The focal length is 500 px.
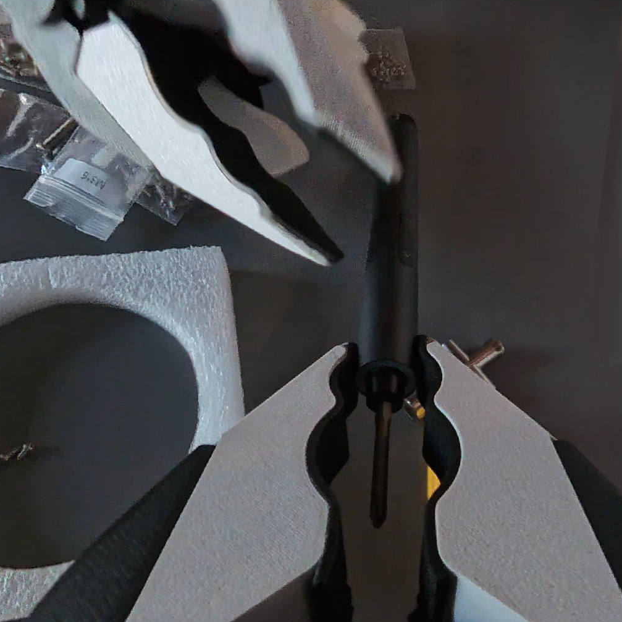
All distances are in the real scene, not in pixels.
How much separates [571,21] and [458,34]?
7.1 cm

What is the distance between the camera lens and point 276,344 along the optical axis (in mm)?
195

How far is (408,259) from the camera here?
153mm

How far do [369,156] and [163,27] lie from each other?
0.09 metres

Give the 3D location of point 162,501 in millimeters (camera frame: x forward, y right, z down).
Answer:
(84, -24, 33)

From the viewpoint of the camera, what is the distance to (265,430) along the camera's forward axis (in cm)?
9.9

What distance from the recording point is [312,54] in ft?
0.44

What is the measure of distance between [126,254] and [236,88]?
0.232 feet

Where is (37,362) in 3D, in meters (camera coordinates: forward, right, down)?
(0.194, -0.094, 0.022)

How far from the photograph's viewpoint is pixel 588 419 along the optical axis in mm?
174

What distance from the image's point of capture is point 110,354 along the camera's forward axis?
195 millimetres

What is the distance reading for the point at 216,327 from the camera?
0.604 ft

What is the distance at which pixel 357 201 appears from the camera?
0.23 m

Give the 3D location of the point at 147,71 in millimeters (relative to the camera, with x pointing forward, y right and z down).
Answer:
(167, -44, -66)

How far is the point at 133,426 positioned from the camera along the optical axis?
0.18 meters
